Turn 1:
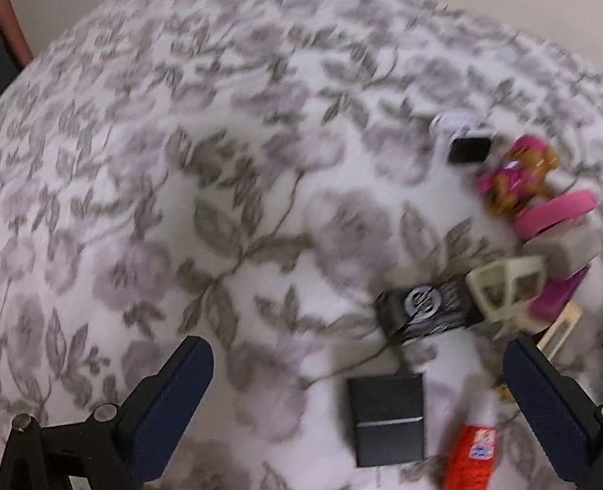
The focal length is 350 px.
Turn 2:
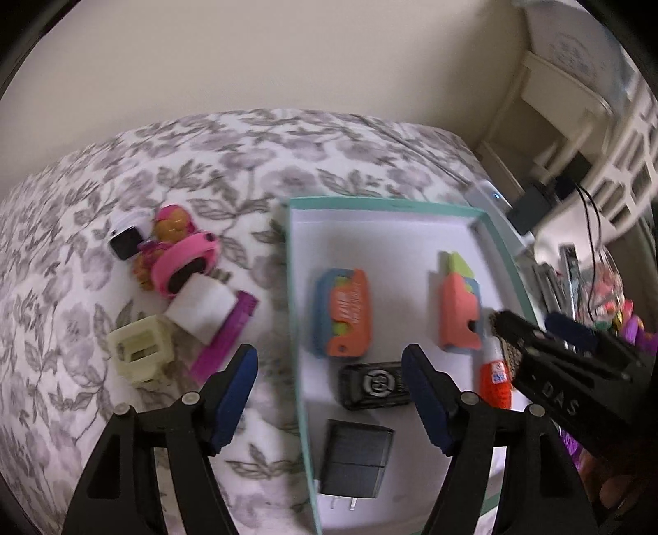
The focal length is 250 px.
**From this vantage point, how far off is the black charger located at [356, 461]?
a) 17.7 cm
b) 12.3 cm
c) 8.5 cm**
b

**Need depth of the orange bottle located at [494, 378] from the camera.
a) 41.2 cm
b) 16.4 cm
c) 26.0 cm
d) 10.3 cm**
b

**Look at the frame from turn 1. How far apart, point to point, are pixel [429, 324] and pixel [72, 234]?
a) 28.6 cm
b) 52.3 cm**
a

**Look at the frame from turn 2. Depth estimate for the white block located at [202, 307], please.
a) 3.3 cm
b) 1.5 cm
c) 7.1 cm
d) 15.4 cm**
d

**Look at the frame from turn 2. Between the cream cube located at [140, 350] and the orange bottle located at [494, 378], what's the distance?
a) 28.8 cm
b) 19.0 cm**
a

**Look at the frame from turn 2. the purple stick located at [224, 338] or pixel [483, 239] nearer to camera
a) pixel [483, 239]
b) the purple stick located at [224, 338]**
b

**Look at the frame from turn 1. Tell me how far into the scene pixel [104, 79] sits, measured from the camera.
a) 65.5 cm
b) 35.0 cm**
b

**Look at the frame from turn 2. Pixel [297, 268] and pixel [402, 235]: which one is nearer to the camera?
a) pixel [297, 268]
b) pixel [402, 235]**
a

